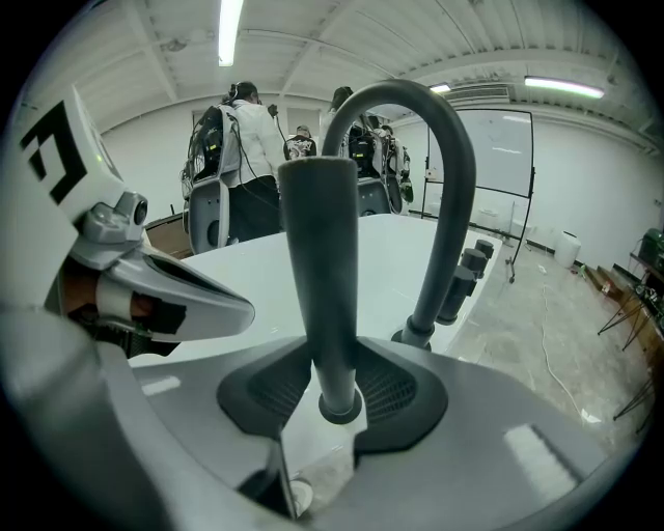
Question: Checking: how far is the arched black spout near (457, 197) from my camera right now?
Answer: Approx. 8.8 cm

